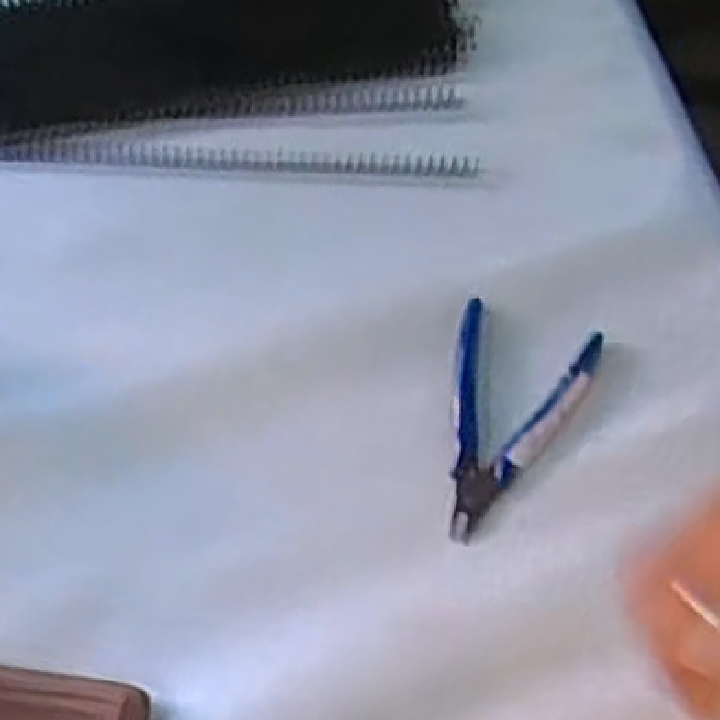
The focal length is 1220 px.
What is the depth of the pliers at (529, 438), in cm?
58.5
